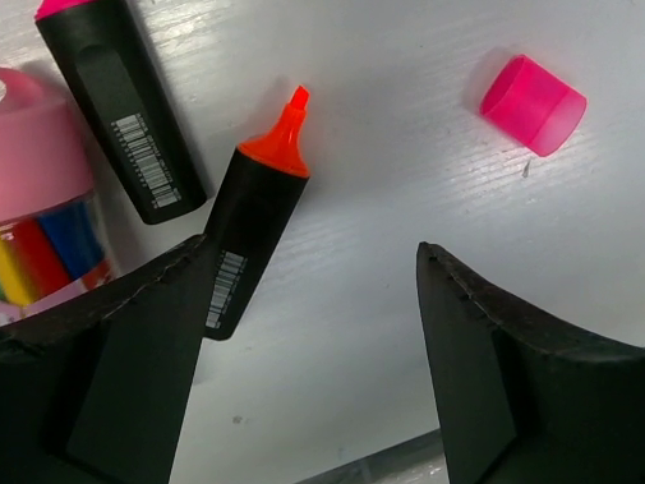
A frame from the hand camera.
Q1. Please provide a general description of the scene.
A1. Two black-bodied highlighters, one orange and one pink, lie on a pale surface, with a loose pink cap towards the upper right. A clear container with a pink top and colourful contents is partly visible at the left edge. Two dark gripper fingers extend into view from the lower corners.

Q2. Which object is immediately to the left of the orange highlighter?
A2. The black-bodied pink highlighter.

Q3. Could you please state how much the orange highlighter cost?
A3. The photo cannot show its price.

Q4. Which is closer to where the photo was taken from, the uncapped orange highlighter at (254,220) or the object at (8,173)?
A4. The object at (8,173) is the nearer one.

